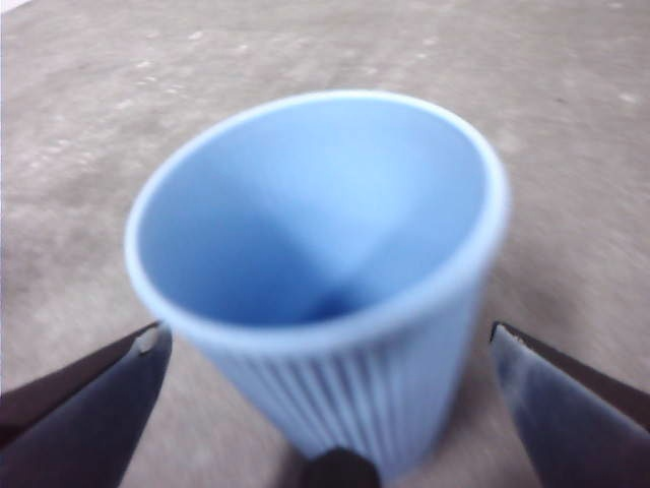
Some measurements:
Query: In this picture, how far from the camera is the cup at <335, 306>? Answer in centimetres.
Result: Close to 15.7 centimetres.
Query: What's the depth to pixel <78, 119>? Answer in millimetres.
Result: The depth is 393 millimetres.
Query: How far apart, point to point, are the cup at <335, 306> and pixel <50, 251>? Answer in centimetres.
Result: Just about 20.0 centimetres.
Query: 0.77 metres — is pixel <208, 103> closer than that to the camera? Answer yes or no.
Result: yes
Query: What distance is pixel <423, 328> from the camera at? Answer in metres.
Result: 0.080 metres.
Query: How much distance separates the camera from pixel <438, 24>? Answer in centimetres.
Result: It's 40.9 centimetres away.
